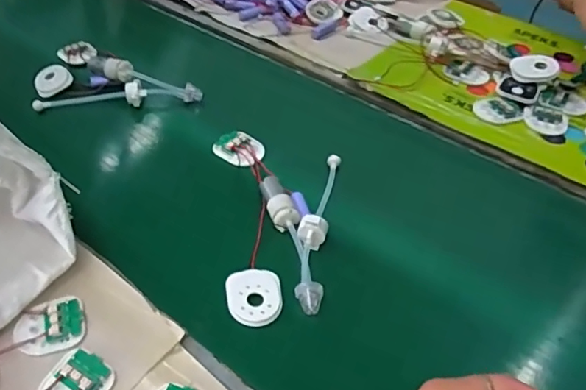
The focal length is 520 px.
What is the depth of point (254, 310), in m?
0.457
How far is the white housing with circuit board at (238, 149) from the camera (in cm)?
60.2
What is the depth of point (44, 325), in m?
0.423
